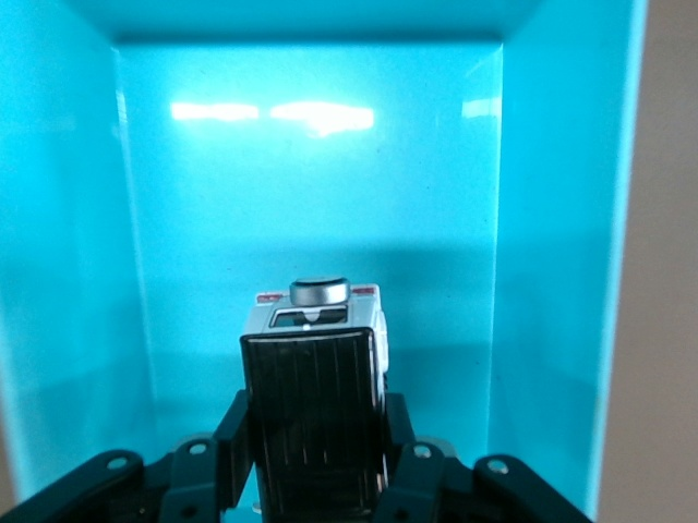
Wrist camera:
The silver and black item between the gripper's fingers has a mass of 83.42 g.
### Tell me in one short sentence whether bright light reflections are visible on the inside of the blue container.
Yes, bright reflections are visible inside the blue container.

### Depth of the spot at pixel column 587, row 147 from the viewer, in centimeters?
17.4 centimeters

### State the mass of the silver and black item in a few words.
83.42 g

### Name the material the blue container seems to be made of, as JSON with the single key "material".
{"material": "plastic"}

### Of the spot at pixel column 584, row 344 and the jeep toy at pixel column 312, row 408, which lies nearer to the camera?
the jeep toy at pixel column 312, row 408

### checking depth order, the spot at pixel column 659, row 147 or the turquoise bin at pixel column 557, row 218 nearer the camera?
the turquoise bin at pixel column 557, row 218

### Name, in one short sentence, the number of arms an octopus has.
An octopus has eight arms.

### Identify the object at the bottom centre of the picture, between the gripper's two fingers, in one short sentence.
It looks like a silver and black toy vehicle.

